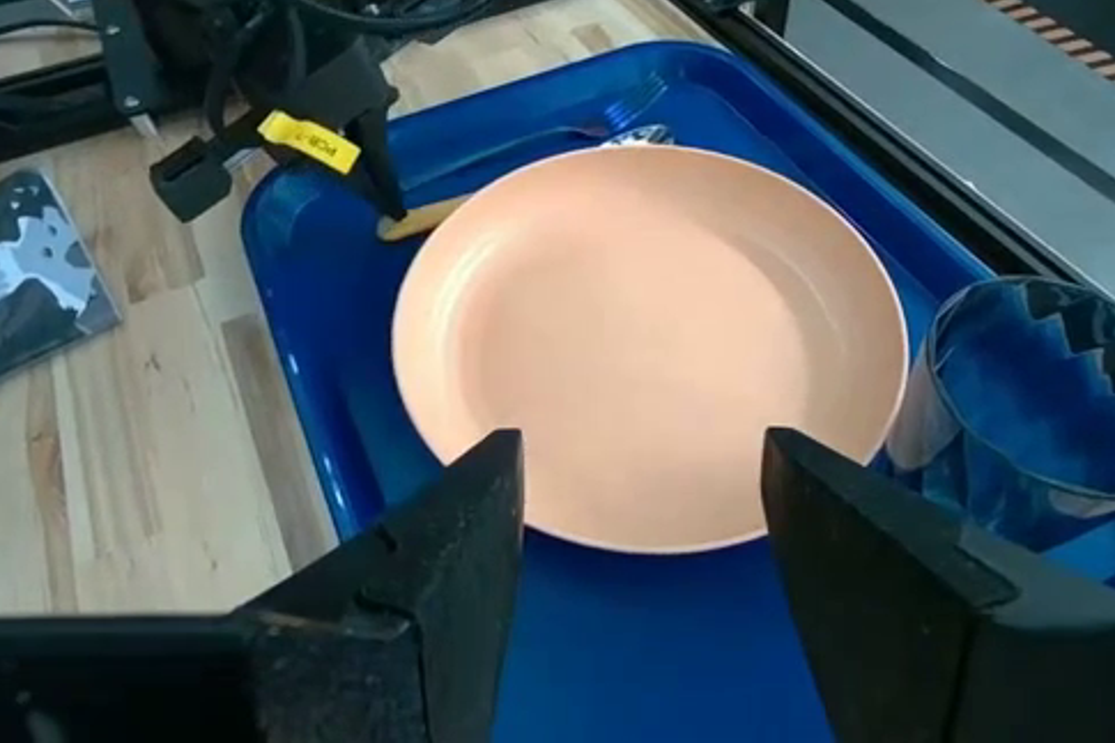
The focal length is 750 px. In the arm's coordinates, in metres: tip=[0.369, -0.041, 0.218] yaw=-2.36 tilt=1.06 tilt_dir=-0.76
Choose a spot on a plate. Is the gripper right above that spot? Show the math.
Plate: pixel (649, 341)
Spot straight below the gripper: below the image
Offset right in the image: about 0.012 m
Offset up in the image: about 0.194 m
Image right, in the arm's axes = (cos(yaw), sin(yaw)) = (cos(-2.36), sin(-2.36)) = (-0.710, -0.704)
Image up, in the arm's axes = (-sin(yaw), cos(yaw)) = (0.704, -0.710)
Move = offset right * image right + offset up * image up = 0.012 * (-0.710, -0.704) + 0.194 * (0.704, -0.710) = (0.128, -0.146) m
Target = tip + move = (0.369, -0.041) + (0.128, -0.146) = (0.497, -0.187) m
Distance to move = sqrt(0.128^2 + (-0.146)^2) = 0.194 m
Lined up (within 0.02 m)? 0.194 >= 0.02, so no
